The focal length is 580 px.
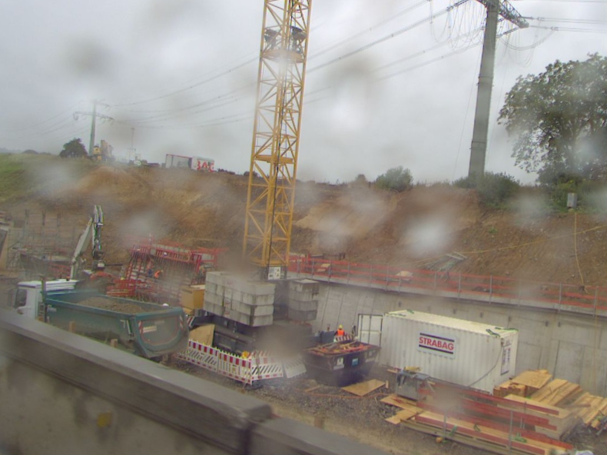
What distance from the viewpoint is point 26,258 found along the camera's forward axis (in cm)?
7018

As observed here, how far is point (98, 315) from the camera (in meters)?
23.9

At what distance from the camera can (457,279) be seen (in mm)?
37590

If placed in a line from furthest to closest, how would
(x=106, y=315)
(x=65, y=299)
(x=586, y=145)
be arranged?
(x=586, y=145)
(x=65, y=299)
(x=106, y=315)

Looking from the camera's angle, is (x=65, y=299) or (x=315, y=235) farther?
(x=315, y=235)

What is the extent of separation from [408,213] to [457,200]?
732 cm

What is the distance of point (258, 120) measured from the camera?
2960 cm

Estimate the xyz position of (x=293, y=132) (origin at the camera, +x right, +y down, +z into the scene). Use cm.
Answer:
(-43, -463, 2965)

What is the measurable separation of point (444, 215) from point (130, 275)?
33172 mm

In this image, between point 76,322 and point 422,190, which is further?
point 422,190

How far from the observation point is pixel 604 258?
35242mm

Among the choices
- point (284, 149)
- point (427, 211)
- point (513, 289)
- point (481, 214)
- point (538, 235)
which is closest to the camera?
point (284, 149)

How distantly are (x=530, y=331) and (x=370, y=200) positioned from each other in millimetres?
43480

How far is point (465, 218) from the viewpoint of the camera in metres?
58.9

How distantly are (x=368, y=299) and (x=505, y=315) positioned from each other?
950cm

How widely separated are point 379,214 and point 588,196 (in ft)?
98.2

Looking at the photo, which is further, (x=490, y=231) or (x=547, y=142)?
(x=547, y=142)

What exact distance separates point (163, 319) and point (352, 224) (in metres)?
48.0

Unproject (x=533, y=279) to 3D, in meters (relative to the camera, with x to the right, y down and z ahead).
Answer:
(14.46, 3.14, 35.17)

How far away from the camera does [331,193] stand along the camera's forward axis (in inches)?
3109

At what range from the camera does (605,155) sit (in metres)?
48.4

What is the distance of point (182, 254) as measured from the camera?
52.0m

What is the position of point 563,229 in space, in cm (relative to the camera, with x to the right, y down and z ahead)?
(1832, 11, 3922)
